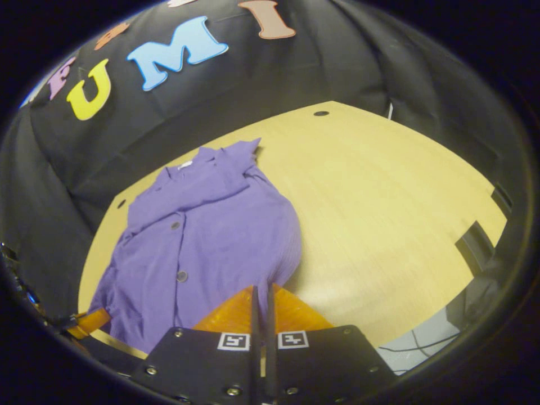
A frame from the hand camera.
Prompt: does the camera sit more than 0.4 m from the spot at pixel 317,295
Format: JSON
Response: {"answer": false}

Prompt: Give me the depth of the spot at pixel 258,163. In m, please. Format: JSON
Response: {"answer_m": 0.406}

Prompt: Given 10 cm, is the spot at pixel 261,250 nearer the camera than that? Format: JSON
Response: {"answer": false}

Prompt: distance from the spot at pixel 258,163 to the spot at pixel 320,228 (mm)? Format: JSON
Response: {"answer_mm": 240}

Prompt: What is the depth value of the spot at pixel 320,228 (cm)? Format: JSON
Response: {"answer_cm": 23.8}

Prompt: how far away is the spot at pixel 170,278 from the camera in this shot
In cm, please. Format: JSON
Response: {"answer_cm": 22.5}

